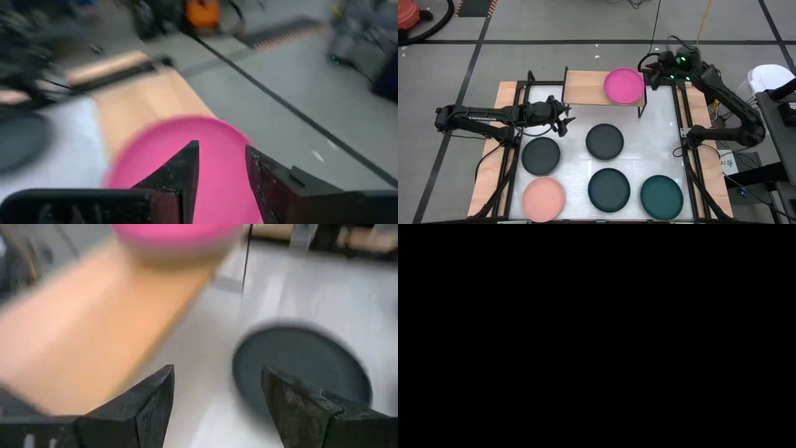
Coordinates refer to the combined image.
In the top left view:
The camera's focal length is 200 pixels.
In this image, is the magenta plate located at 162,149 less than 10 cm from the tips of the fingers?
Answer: no
